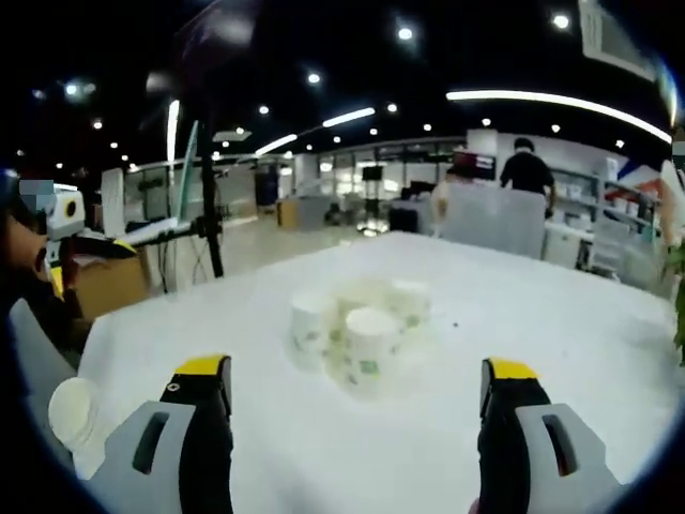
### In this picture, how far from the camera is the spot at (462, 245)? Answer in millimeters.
842mm

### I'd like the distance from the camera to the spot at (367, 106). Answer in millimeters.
3859mm

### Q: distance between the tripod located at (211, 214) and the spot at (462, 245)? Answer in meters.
0.907m

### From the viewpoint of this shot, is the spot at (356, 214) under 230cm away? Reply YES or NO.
NO

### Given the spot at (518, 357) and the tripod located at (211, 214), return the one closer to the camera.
The spot at (518, 357)

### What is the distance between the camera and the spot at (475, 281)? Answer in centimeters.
49.8cm

